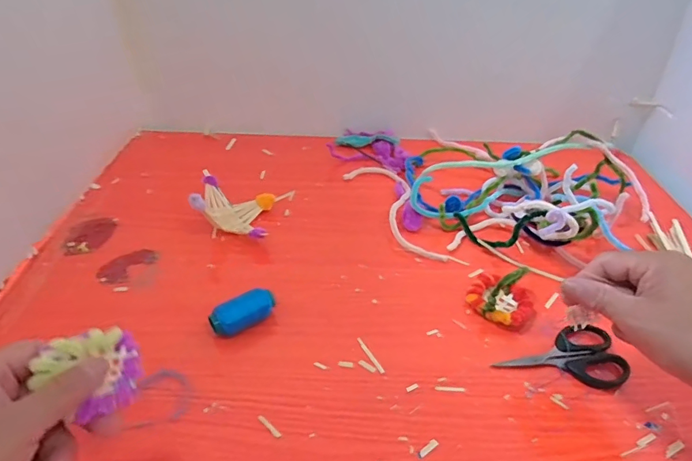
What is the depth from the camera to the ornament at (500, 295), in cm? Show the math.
Edge pixels: (464, 299), (533, 299)
Real size across the view: about 6.5 cm
Size in pixels = 533 - 464 = 69 px
Focal length: about 450 px
Depth = focal length * real size / size in pixels = 450 * 6.5 / 69 = 42.4 cm
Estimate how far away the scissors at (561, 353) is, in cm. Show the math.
Edge pixels: (495, 363), (616, 388)
Real size across the view: about 10.6 cm
Size in pixels = sqrt((616 - 495)^2 + (388 - 363)^2) = 124 px
Depth = focal length * real size / size in pixels = 450 * 10.6 / 124 = 38.5 cm
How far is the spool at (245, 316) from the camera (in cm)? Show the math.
Edge pixels: (211, 327), (274, 297)
Real size across the view: about 6.1 cm
Size in pixels = sqrt((274 - 211)^2 + (327 - 297)^2) = 70 px
Depth = focal length * real size / size in pixels = 450 * 6.1 / 70 = 39.2 cm
